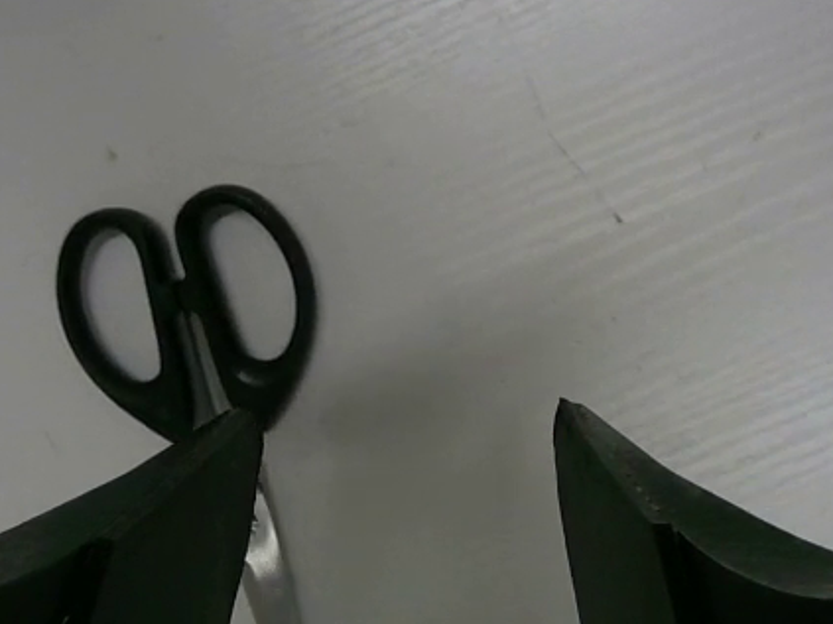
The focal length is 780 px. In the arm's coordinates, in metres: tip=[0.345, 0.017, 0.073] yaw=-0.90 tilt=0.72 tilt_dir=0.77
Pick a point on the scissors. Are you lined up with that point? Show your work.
Scissors: pixel (190, 308)
Where the gripper would land if lowered vertically: (431, 366)
Error right in the picture ≈ -0.059 m
Error up in the picture ≈ 0.016 m
Picture right, in the arm's axes = (cos(yaw), sin(yaw)) = (cos(-0.90), sin(-0.90)) = (0.622, -0.783)
Picture up, in the arm's axes = (-sin(yaw), cos(yaw)) = (0.783, 0.622)
Move = error right · picture right + error up · picture up = -0.059 · (0.622, -0.783) + 0.016 · (0.783, 0.622) = (-0.024, 0.056) m
Target = tip + move = (0.345, 0.017) + (-0.024, 0.056) = (0.321, 0.073) m
Length of the move = √((-0.024)² + 0.056²) = 0.061 m
Lined up (within 0.02 m)? 0.061 ≥ 0.02, so no
